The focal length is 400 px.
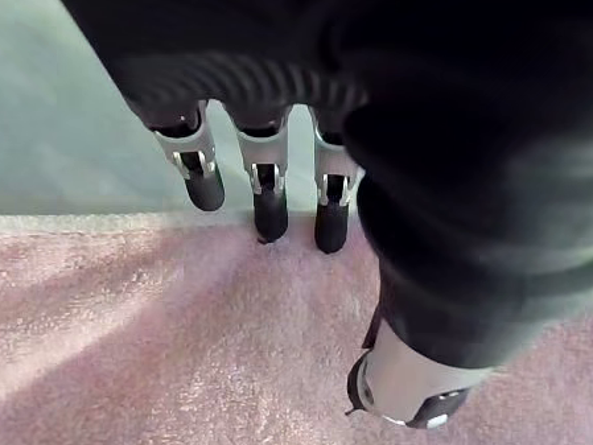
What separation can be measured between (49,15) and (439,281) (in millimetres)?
158

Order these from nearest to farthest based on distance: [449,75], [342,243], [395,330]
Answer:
[449,75] < [395,330] < [342,243]

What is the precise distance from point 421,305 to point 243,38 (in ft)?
0.176

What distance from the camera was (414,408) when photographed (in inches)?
4.06

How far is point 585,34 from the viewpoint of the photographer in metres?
0.042

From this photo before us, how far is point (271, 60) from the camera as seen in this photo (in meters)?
0.069

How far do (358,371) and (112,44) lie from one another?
114 mm

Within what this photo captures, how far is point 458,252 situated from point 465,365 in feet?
0.111

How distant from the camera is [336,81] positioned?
0.070 metres

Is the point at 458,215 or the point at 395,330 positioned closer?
the point at 458,215

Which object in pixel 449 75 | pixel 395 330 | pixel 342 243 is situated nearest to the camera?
pixel 449 75

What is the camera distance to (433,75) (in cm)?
5.2

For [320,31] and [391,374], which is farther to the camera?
[391,374]

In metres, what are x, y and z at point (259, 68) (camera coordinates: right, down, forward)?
(-0.006, -0.026, 0.073)

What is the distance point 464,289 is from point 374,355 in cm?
4.7

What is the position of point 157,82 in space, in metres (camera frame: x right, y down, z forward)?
(-0.027, -0.027, 0.085)

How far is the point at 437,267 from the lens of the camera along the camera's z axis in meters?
0.064

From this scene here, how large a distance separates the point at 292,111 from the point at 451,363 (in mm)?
121

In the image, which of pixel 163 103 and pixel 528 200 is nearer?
pixel 528 200

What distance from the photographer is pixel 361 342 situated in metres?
0.166

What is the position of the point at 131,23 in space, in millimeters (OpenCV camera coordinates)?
(-25, -30, 68)

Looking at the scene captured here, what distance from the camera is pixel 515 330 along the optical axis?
0.222 feet

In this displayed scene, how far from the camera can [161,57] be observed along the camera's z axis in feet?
0.249
